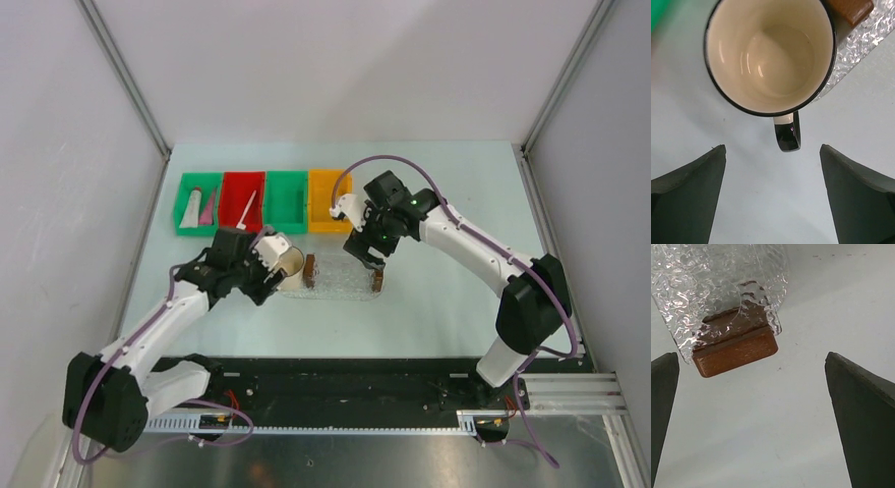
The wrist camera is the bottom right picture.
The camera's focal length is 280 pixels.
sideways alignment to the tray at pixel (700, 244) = 1.3 inches to the left
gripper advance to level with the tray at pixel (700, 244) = 2.8 inches
